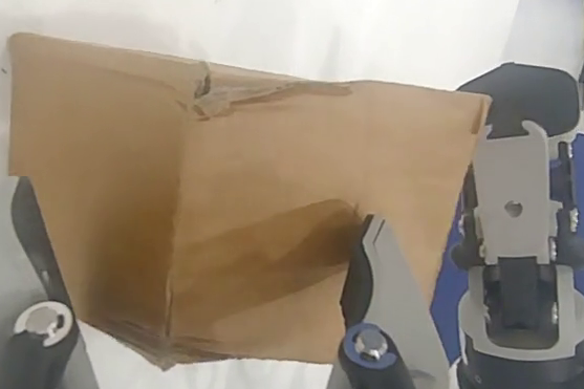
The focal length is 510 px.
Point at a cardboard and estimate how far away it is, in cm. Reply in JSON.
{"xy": [203, 201], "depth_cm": 11.7}
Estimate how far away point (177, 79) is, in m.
0.113
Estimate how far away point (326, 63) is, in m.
0.301
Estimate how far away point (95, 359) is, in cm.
22.1
